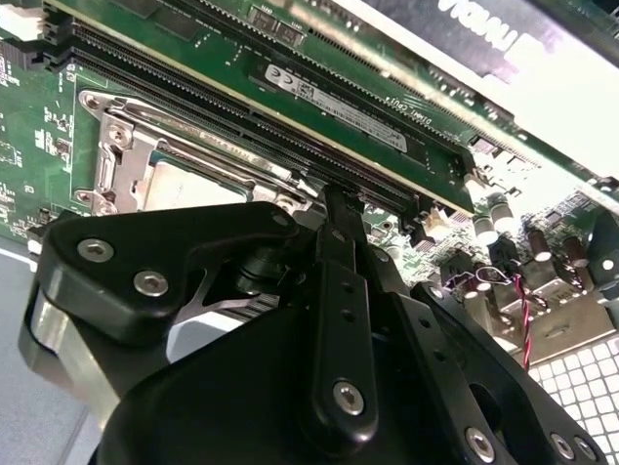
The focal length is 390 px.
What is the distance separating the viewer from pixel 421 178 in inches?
4.48

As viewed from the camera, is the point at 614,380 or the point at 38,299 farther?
the point at 614,380

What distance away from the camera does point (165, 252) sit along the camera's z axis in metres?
0.079

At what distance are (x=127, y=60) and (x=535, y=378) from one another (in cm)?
20.5

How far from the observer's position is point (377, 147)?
0.112 m

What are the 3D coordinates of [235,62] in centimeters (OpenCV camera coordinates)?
(-2.0, -4.6, 10.4)

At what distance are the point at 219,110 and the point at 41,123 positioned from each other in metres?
0.077

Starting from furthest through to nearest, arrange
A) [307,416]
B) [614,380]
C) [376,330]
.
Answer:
[614,380], [376,330], [307,416]

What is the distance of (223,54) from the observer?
0.338 feet

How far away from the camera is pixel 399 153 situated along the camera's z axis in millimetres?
116

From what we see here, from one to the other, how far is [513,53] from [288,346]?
0.201 ft

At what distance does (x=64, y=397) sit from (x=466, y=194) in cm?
20.2

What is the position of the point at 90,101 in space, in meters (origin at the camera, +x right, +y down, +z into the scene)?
(-0.081, -0.049, 0.141)

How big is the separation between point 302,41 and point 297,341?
0.089m

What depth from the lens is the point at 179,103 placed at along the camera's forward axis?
0.133 metres

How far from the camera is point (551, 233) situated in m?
0.163

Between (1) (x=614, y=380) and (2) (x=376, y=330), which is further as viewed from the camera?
(1) (x=614, y=380)

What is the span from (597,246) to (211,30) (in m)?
0.168

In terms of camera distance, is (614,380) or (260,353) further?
(614,380)

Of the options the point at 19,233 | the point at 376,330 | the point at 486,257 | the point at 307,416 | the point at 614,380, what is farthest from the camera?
the point at 19,233

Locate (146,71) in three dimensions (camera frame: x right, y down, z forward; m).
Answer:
(-0.055, -0.054, 0.128)

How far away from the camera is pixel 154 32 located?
0.307 ft

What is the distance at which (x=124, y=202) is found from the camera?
169 mm
